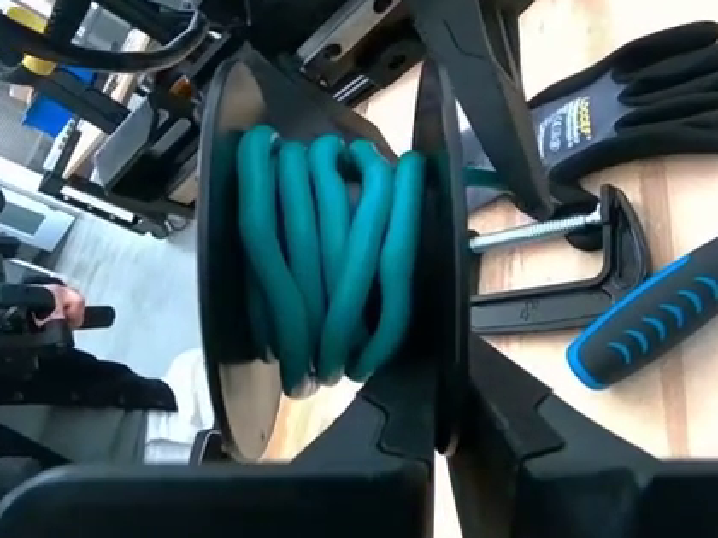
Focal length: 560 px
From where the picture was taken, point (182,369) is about 91.5cm away.
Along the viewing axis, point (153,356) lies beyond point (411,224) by 286.9cm.
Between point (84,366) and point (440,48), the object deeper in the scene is point (84,366).
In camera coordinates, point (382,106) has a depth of 64.0cm.
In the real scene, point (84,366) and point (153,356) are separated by 231.5cm, point to point.
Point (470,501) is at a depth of 7.8cm.
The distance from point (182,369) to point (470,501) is 90.0cm.
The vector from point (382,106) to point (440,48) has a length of 52.8cm.
